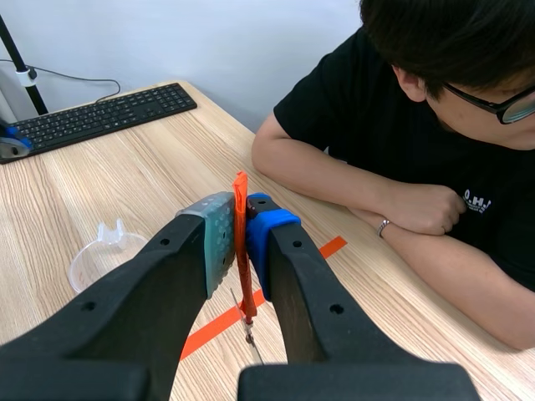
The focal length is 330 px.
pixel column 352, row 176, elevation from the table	8 centimetres
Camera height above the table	43 centimetres
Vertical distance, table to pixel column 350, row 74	21 centimetres
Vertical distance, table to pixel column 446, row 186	11 centimetres
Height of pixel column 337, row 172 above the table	7 centimetres
